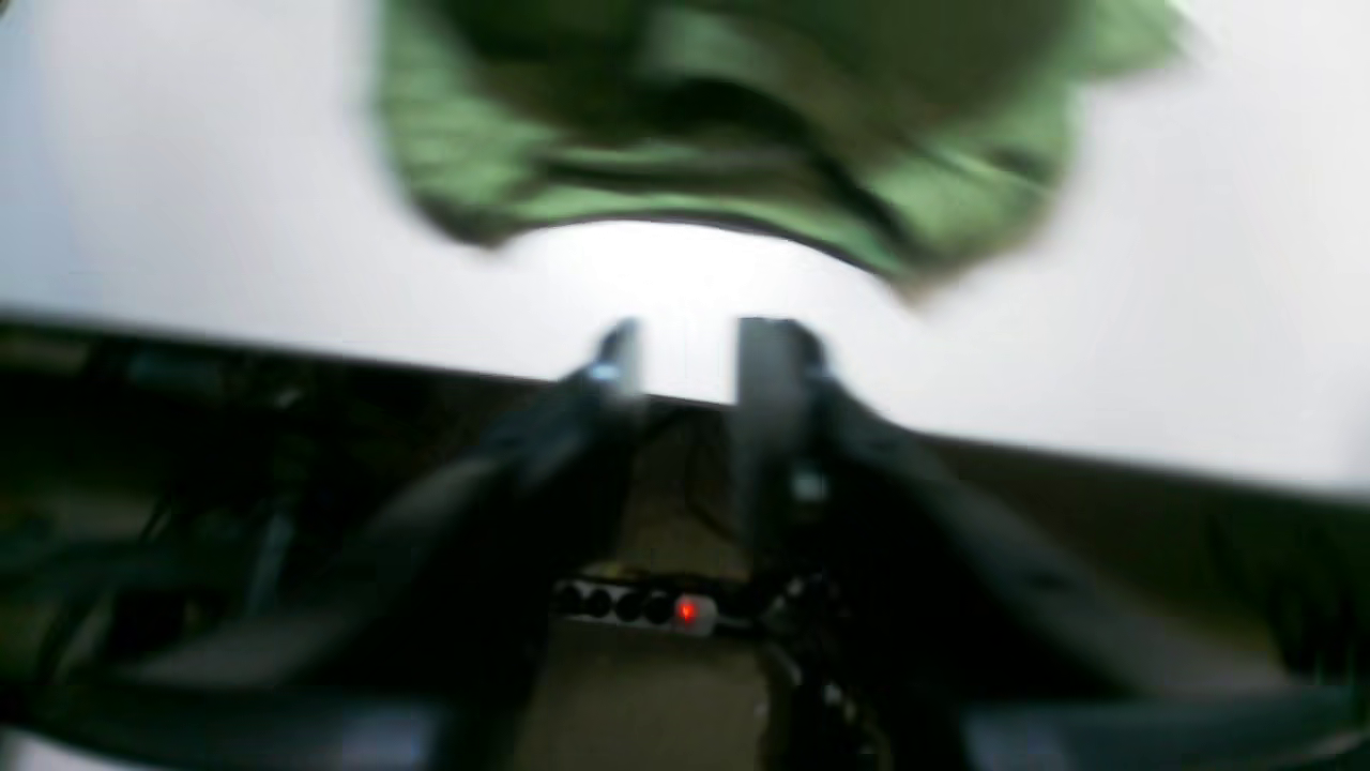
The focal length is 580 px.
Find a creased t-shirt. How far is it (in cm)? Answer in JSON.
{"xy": [843, 124], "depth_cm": 19.1}
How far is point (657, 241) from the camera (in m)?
0.20
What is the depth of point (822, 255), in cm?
20.4
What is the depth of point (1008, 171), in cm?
19.3
